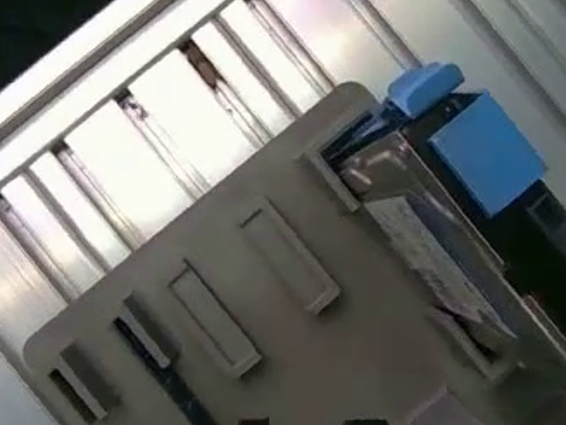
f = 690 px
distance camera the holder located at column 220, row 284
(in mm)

Depth: 323 millimetres.

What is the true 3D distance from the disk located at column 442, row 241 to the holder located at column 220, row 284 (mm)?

Close to 135 millimetres.

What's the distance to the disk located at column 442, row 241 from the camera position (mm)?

Close to 216 millimetres.

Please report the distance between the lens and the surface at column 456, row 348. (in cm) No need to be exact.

Its depth is about 33 centimetres.

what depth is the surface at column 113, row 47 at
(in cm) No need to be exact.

Approximately 34 centimetres.

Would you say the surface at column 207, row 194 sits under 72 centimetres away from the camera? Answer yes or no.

Yes

